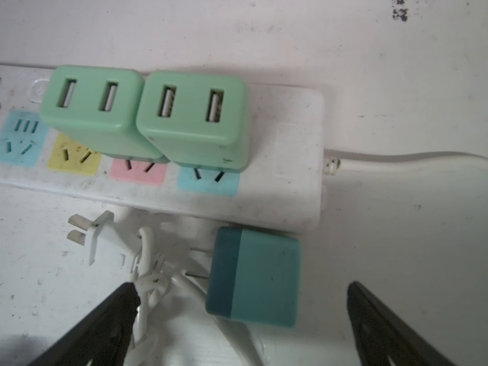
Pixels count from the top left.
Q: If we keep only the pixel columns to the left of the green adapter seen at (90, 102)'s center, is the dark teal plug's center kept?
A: no
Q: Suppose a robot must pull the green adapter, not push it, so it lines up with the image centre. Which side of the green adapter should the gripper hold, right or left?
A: right
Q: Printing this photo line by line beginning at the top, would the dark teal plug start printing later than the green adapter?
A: yes
